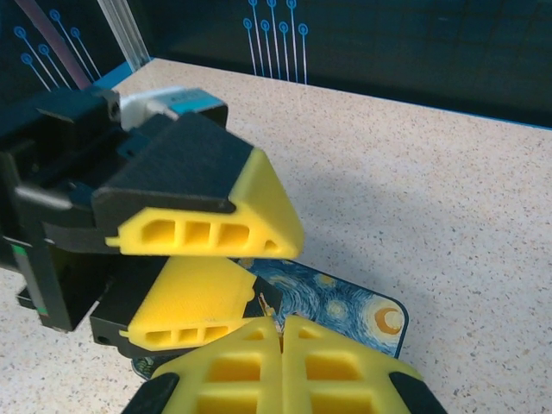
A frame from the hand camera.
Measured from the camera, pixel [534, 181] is 39.8cm away.
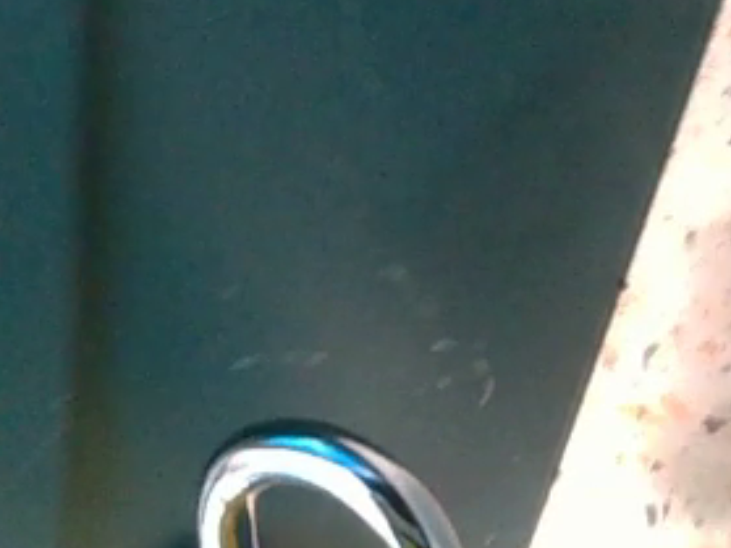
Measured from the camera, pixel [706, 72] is 9.8cm away.
